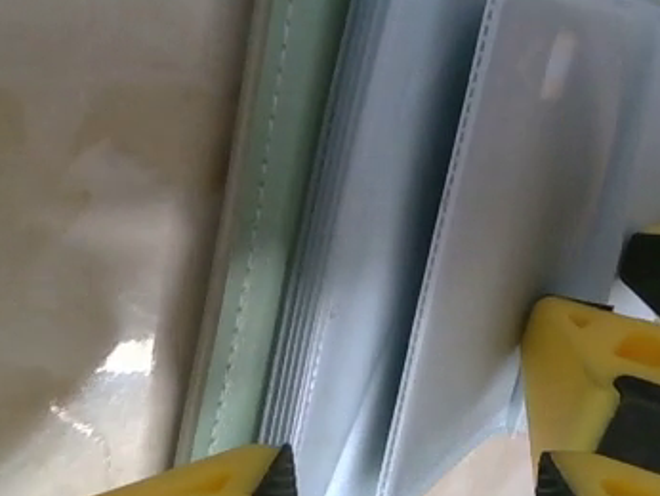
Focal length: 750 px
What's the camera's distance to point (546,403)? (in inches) About 5.4 inches.
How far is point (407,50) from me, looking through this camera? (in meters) About 0.101 meters.
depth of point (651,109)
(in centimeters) About 15.7 centimeters.
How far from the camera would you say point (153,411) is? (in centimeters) About 11.0 centimeters.
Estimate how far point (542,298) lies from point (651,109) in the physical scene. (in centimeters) About 5.0 centimeters.
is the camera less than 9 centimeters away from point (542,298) No.
